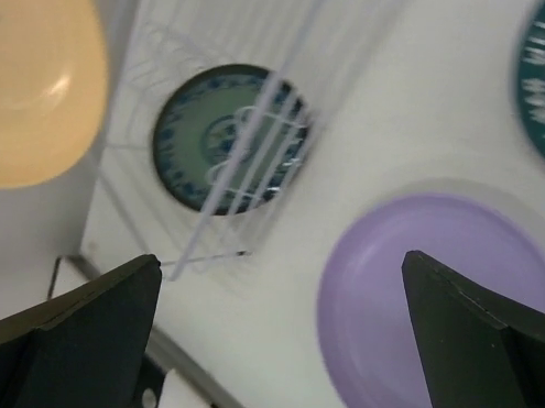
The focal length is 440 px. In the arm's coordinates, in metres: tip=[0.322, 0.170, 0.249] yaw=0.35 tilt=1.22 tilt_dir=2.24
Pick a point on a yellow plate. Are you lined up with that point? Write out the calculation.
Yellow plate: pixel (23, 45)
Where the gripper would land if lowered vertically: (491, 281)
Offset right in the image: about -0.155 m
Offset up in the image: about 0.130 m
Image right, in the arm's axes = (cos(yaw), sin(yaw)) = (cos(0.35), sin(0.35)) = (0.939, 0.343)
Image up, in the arm's axes = (-sin(yaw), cos(yaw)) = (-0.343, 0.939)
Move = offset right * image right + offset up * image up = -0.155 * (0.939, 0.343) + 0.130 * (-0.343, 0.939) = (-0.190, 0.069) m
New position = tip + move = (0.322, 0.170) + (-0.190, 0.069) = (0.132, 0.239) m
Distance to move = sqrt((-0.190)^2 + 0.069^2) = 0.202 m
Lined up (within 0.02 m)? 0.202 >= 0.02, so no
